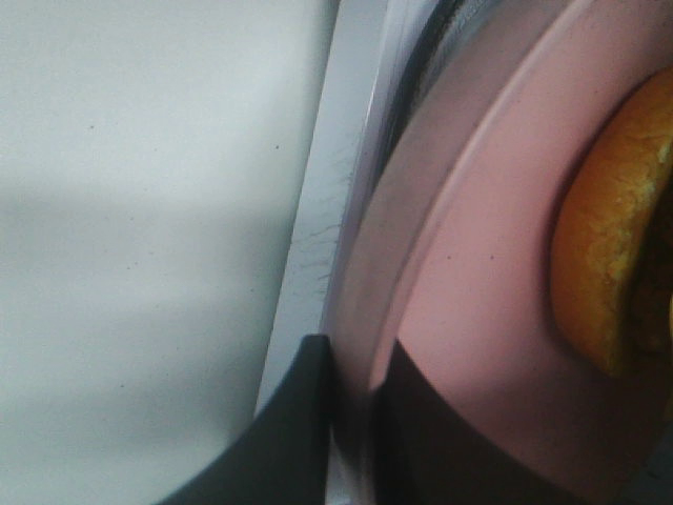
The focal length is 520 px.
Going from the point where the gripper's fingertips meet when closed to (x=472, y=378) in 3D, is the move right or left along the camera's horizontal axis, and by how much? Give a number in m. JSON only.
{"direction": "right", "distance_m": 0.038}

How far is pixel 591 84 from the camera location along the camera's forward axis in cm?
13.1

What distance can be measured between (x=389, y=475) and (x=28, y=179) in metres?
0.145

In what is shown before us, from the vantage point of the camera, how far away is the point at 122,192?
178 millimetres

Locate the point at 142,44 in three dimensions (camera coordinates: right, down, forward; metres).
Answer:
(-0.062, -0.061, 0.170)

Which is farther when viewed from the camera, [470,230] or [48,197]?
[48,197]

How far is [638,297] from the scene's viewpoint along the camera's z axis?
0.470 ft

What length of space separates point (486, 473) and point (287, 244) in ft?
0.530

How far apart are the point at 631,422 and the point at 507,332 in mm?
68

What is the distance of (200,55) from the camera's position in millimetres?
182

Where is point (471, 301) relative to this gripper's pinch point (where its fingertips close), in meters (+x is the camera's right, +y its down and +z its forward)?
(0.036, -0.013, 0.019)

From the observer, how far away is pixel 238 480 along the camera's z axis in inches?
2.52

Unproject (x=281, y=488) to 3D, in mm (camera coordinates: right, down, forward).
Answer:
(-6, 30, 62)

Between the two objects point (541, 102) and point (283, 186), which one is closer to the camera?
point (541, 102)

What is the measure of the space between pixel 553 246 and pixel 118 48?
14.5 centimetres

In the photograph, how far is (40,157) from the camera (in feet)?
0.528

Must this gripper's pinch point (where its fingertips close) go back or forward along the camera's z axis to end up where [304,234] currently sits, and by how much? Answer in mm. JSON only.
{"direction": "forward", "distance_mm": 67}

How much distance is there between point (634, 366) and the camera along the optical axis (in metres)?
0.151

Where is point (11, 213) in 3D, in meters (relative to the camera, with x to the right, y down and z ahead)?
(-0.098, -0.006, 0.160)

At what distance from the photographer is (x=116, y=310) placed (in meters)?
0.186

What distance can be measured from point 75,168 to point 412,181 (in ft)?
0.411

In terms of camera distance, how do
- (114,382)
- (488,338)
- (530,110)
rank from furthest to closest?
(114,382), (488,338), (530,110)

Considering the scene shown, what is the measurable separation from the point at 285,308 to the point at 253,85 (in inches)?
3.29

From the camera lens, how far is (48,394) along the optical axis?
18.0cm

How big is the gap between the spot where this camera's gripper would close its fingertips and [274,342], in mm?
80

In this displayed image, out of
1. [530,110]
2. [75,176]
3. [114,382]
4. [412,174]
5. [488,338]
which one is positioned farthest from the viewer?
[114,382]

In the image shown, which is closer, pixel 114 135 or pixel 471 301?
pixel 471 301
